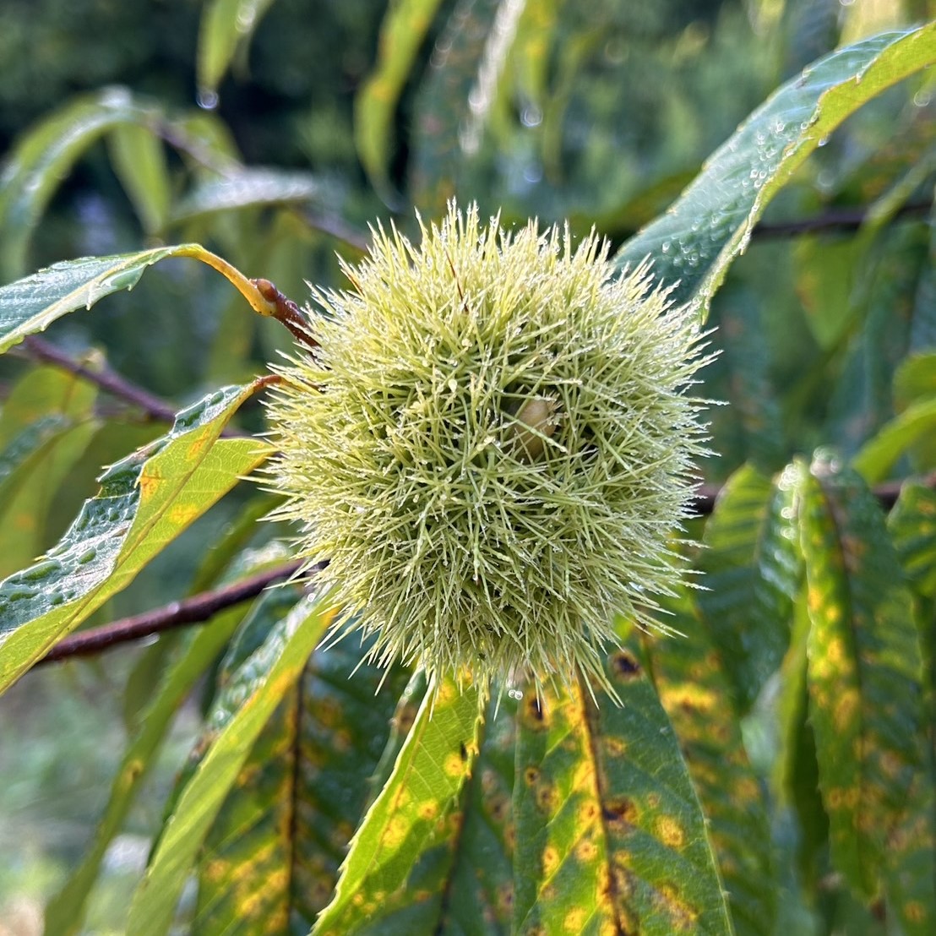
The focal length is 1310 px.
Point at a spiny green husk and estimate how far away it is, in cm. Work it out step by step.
Location: (490, 448)
Edges: (475, 208), (486, 687)
Size in pixels = √((486 − 475)² + (687 − 208)²) = 479 px
Real size ≈ 7.3 cm
Depth = focal length × real size / size in pixels = 1310 × 7.3 / 479 = 20.0 cm
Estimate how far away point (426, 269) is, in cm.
20.2
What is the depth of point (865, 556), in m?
0.25
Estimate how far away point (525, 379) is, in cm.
19.9
